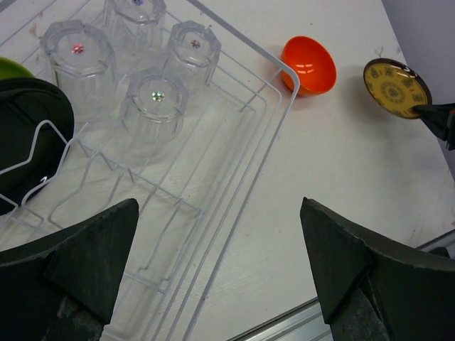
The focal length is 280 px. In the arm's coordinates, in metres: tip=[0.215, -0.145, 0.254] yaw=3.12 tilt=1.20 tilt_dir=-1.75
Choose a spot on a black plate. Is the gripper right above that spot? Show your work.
Black plate: pixel (30, 101)
Spot straight below the gripper: (153, 247)
Gap right in the picture ≈ -0.137 m
Gap up in the picture ≈ 0.118 m
Picture right, in the arm's axes = (cos(yaw), sin(yaw)) = (cos(3.12), sin(3.12)) = (-1.000, 0.022)
Picture up, in the arm's axes = (-sin(yaw), cos(yaw)) = (-0.022, -1.000)
Move = gap right × picture right + gap up × picture up = -0.137 × (-1.000, 0.022) + 0.118 × (-0.022, -1.000) = (0.134, -0.121) m
Target = tip + move = (0.215, -0.145) + (0.134, -0.121) = (0.349, -0.266) m
Length of the move = √(0.134² + (-0.121)²) = 0.181 m
Lined up (within 0.02 m)? 0.181 ≥ 0.02, so no
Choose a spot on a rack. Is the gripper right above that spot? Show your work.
Rack: pixel (192, 191)
Spot straight below the gripper: (153, 247)
Gap right in the picture ≈ 0.047 m
Gap up in the picture ≈ 0.080 m
Picture right, in the arm's axes = (cos(yaw), sin(yaw)) = (cos(3.12), sin(3.12)) = (-1.000, 0.022)
Picture up, in the arm's axes = (-sin(yaw), cos(yaw)) = (-0.022, -1.000)
Move = gap right × picture right + gap up × picture up = 0.047 × (-1.000, 0.022) + 0.080 × (-0.022, -1.000) = (-0.049, -0.079) m
Target = tip + move = (0.215, -0.145) + (-0.049, -0.079) = (0.166, -0.224) m
Length of the move = √((-0.049)² + (-0.079)²) = 0.093 m
Lined up (within 0.02 m)? 0.093 ≥ 0.02, so no
